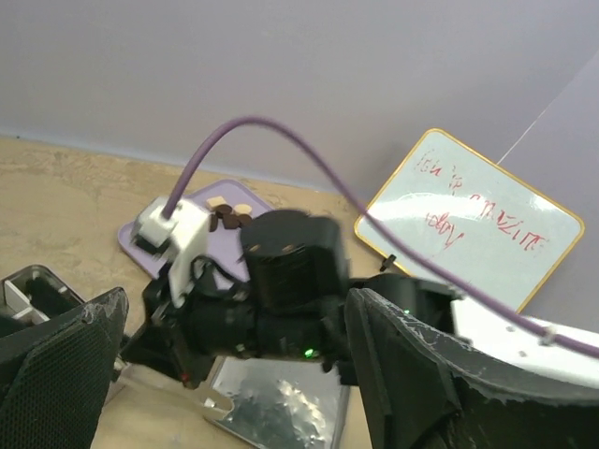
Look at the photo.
Without touching the camera, which way should the whiteboard near (474, 219) be moved sideways so that it's centred horizontally in the frame? Left
Is the width of the whiteboard near (474, 219) under 4in? No
In the photo, is the lilac tray near (228, 189) right or left of the whiteboard near (474, 219)? Left
